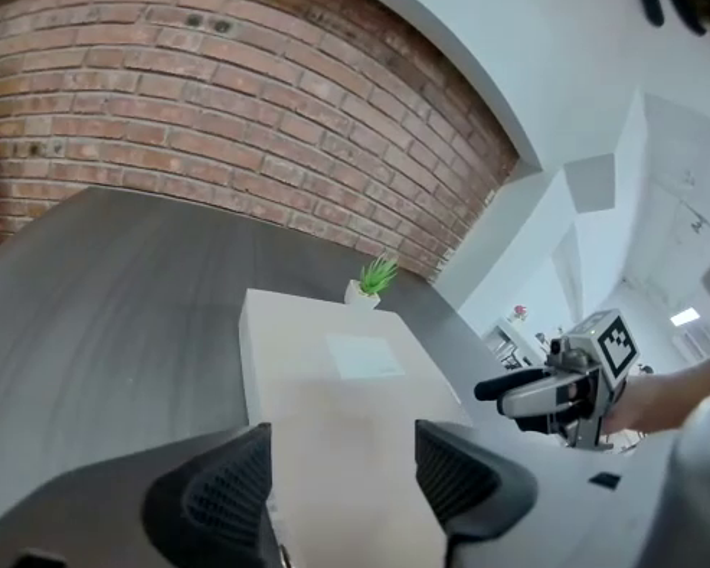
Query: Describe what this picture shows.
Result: A wide-angle view past two black gripper jaws shows a white box and a small potted plant on a dark grey surface by a brick wall, with a hand and another gripper device at the right.
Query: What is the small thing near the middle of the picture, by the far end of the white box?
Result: It is a small green plant in a white pot.
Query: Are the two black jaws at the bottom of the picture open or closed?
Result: Open, with a gap between them
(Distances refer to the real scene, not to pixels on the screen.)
Query: Distance, pixel column 372, row 499 to pixel column 226, row 238? A rough figure will do.
Result: 19 inches.
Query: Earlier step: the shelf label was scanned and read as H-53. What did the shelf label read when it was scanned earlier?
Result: H-53
Query: If I drew a straight line from pixel column 385, row 414 to the point at column 343, row 394, how long would it be? A rough figure will do.
Result: 2 inches.
Query: Less than 15 inches from the camera: is that where the point at column 343, row 394 is? (yes/no)
Result: Yes.
